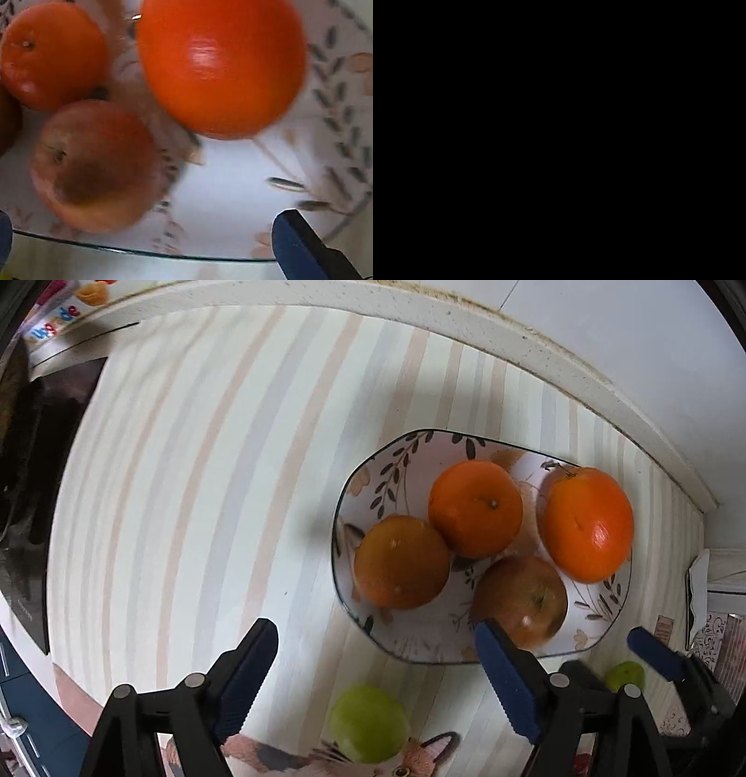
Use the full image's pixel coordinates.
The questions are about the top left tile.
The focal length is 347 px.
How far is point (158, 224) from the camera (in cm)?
18.0
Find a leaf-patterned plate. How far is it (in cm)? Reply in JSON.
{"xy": [255, 223], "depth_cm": 17.0}
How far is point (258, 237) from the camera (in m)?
0.163
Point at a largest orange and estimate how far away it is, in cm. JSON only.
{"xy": [222, 45], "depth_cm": 12.5}
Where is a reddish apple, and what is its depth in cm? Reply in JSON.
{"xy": [96, 164], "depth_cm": 14.1}
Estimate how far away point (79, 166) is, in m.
0.142
